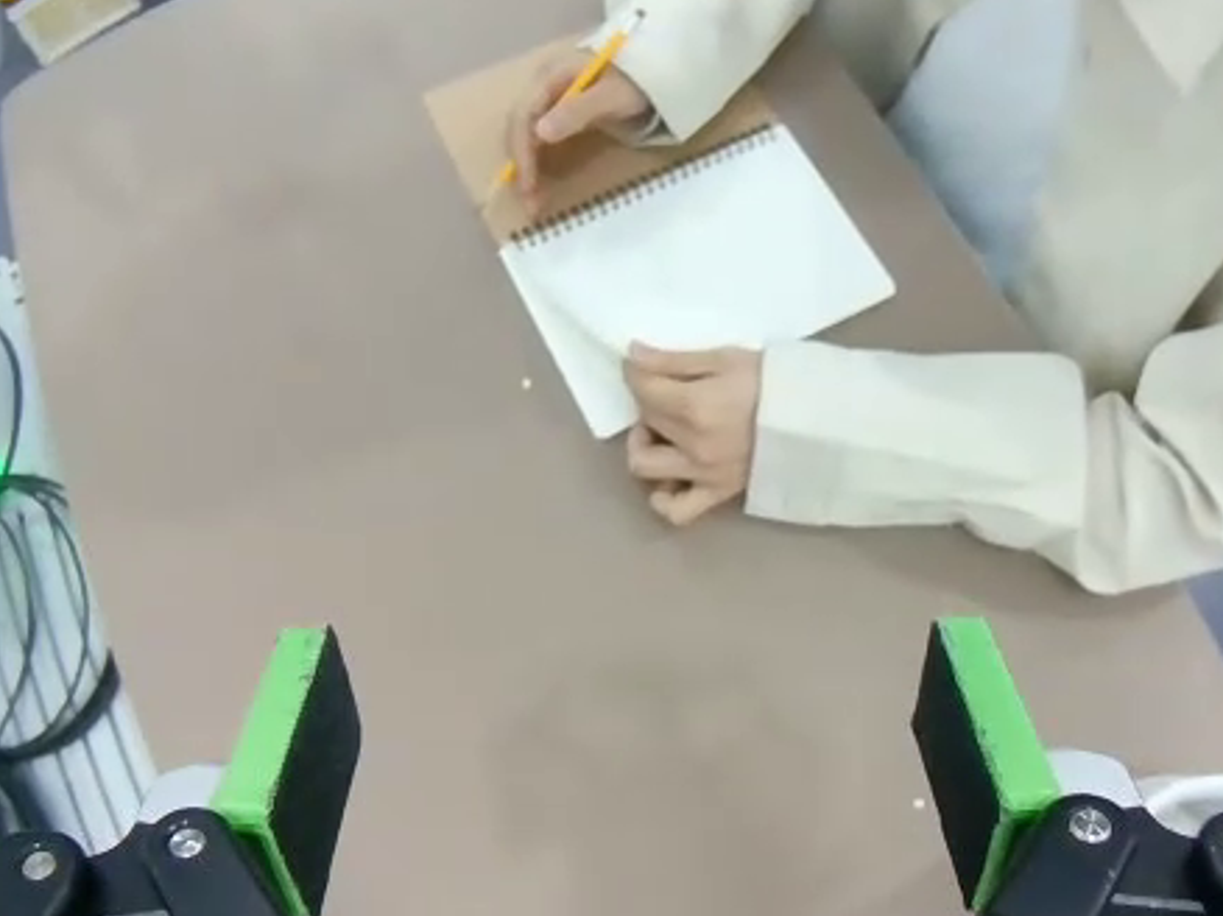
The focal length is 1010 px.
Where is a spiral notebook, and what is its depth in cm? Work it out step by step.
Position in the image: (713, 241)
Endpoints: (534, 321), (819, 179)
Apparent size = sqrt((819 - 534)^2 + (321 - 179)^2) = 318 px
Physical size: about 20.6 cm
Depth = focal length * physical size / apparent size = 1010 * 20.6 / 318 = 65.4 cm
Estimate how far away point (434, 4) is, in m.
0.68
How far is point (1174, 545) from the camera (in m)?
0.53
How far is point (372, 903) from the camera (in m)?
0.48
